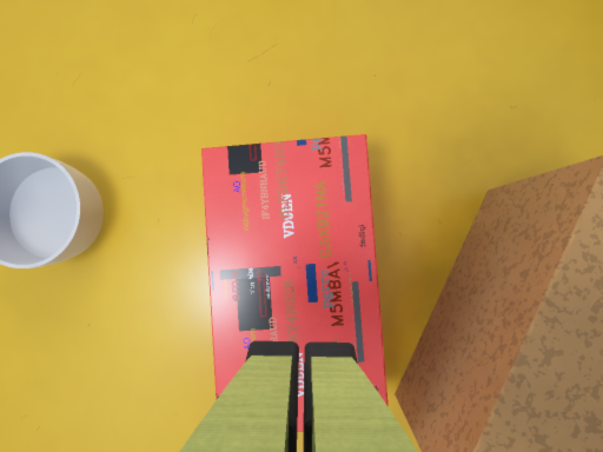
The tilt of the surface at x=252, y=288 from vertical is 90°.
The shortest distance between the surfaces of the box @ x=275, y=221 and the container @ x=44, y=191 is 7.4 centimetres.
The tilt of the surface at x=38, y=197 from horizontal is 0°.
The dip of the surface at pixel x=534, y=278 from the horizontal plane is 90°.
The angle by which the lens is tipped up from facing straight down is 4°.
